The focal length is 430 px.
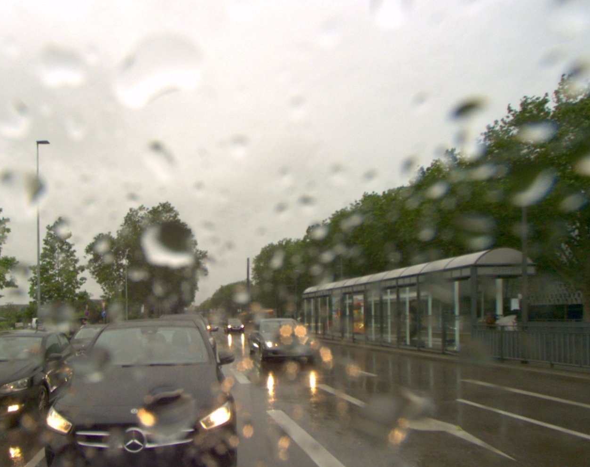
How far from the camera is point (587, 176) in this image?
1491 inches

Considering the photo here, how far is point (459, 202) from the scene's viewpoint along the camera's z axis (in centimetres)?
4078

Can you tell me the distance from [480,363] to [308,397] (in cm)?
664

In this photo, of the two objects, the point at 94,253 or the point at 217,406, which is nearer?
the point at 217,406

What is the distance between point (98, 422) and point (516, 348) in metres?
11.5

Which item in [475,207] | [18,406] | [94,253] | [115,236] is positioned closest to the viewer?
[18,406]

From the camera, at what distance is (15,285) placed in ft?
58.0

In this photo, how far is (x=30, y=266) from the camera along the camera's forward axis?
1051 inches

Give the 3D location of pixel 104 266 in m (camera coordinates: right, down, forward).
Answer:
(-26.49, 3.93, 55.73)

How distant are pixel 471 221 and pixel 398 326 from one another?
2521 cm

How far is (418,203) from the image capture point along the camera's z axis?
45629mm

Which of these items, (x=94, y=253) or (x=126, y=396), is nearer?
(x=126, y=396)

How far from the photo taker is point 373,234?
60.5m

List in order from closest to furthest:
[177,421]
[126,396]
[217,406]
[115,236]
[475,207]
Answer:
[177,421] → [126,396] → [217,406] → [475,207] → [115,236]

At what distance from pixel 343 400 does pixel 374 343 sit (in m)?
11.4

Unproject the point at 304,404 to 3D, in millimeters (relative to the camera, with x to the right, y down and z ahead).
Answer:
(159, 3121, 7830)

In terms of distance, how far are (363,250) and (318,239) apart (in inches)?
487

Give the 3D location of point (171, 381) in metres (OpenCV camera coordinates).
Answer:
(-1.25, 1.49, 4.07)

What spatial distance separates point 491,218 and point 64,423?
39.5m

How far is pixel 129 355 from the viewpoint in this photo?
5.33 m

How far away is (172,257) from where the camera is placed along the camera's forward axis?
5480 cm

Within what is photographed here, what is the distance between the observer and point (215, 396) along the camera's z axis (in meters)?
3.89

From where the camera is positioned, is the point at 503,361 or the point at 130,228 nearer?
the point at 503,361
